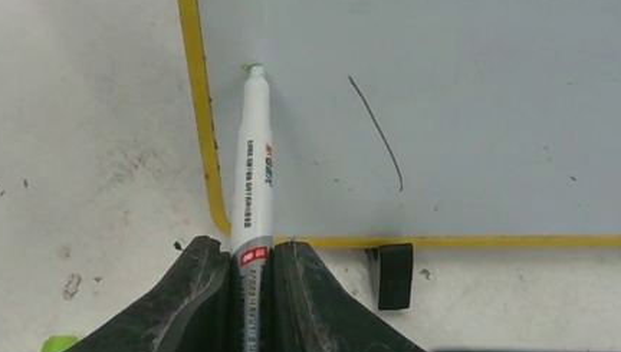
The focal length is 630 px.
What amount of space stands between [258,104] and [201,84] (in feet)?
0.102

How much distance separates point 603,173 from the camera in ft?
0.758

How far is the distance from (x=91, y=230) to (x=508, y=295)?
0.606ft

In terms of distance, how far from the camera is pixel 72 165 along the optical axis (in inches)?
11.29

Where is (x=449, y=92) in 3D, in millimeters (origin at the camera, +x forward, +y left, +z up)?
(205, -44, 27)

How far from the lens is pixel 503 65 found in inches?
7.78

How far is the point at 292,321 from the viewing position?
0.307 ft

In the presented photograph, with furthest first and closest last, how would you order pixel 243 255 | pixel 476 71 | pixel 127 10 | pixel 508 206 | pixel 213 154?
pixel 127 10 > pixel 508 206 > pixel 213 154 > pixel 476 71 > pixel 243 255

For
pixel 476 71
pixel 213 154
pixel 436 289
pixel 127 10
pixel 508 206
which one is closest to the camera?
pixel 476 71

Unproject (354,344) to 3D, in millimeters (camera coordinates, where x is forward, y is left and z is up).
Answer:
(83, -6, -22)

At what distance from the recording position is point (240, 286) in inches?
5.06

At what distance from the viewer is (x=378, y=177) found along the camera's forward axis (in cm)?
23.2

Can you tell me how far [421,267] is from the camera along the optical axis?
275 millimetres

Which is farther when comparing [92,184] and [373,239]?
[92,184]

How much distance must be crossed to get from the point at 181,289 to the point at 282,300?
0.018 m

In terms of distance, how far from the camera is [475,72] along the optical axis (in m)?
0.200

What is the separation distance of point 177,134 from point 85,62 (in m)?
0.064

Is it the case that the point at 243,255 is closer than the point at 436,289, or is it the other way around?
the point at 243,255

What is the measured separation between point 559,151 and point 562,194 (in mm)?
23

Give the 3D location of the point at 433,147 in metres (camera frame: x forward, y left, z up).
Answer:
(0.222, -0.042, 0.010)

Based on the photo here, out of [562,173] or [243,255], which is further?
[562,173]

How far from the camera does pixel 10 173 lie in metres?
0.285
